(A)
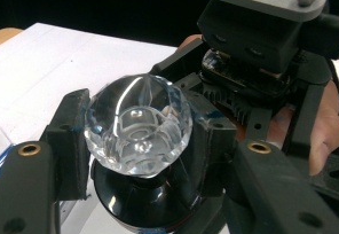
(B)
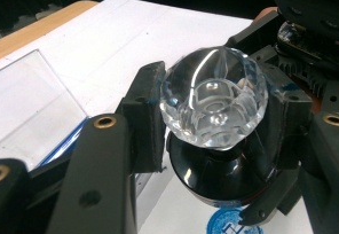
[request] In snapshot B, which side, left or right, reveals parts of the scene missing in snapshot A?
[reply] left
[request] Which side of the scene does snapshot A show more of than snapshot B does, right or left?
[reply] right
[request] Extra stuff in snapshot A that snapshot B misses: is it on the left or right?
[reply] right
